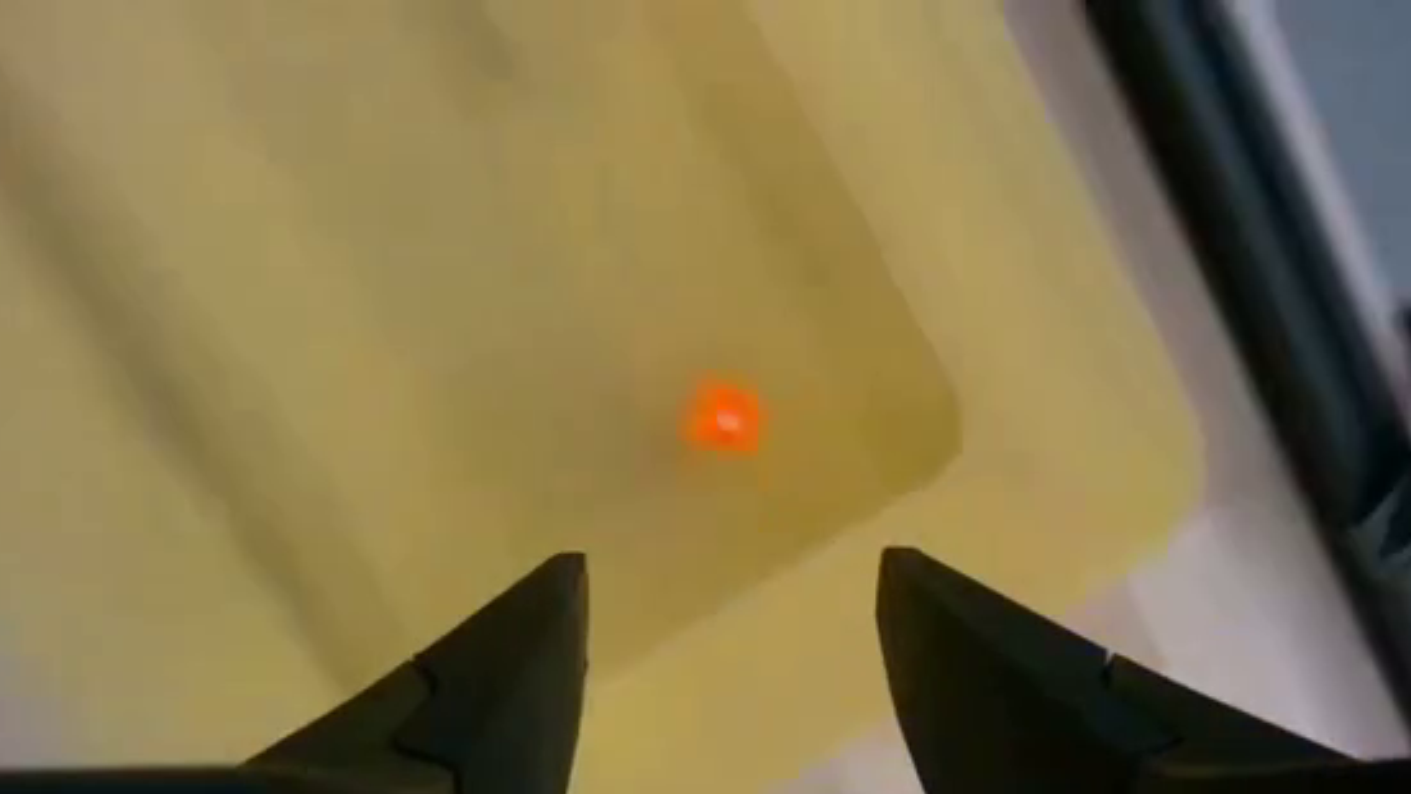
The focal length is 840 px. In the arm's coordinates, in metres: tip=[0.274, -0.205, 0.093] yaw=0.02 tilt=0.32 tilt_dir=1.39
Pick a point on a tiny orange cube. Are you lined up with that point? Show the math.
Tiny orange cube: at (723, 418)
Going straight down, the gripper lands at: (687, 513)
Offset right in the image ≈ 0.009 m
Offset up in the image ≈ 0.024 m
Image right, in the arm's axes = (cos(yaw), sin(yaw)) = (cos(0.02), sin(0.02)) = (1.000, 0.020)
Image up, in the arm's axes = (-sin(yaw), cos(yaw)) = (-0.020, 1.000)
Move = offset right · image right + offset up · image up = 0.009 · (1.000, 0.020) + 0.024 · (-0.020, 1.000) = (0.009, 0.024) m
Target = tip + move = (0.274, -0.205) + (0.009, 0.024) = (0.283, -0.181) m
Distance to move = √(0.009² + 0.024²) = 0.026 m
Lined up (within 0.02 m)? 0.026 ≥ 0.02, so no
